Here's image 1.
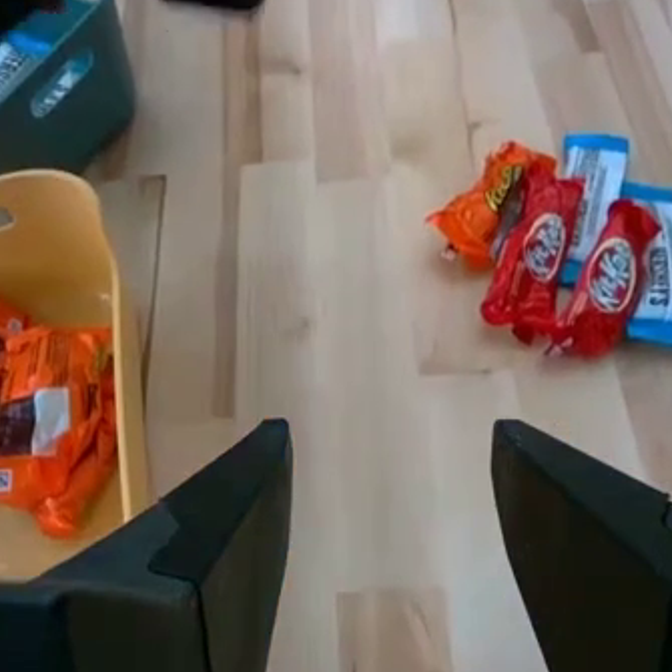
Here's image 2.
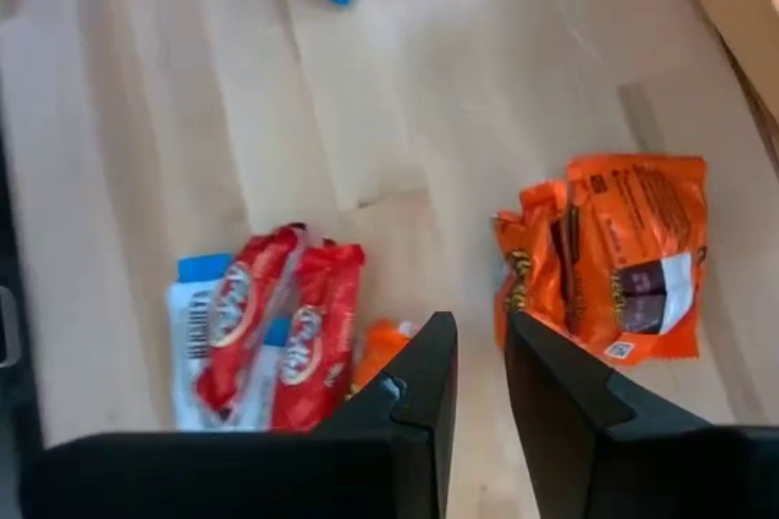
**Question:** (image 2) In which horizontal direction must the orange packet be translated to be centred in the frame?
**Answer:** left

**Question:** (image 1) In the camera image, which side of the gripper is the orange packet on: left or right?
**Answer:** left

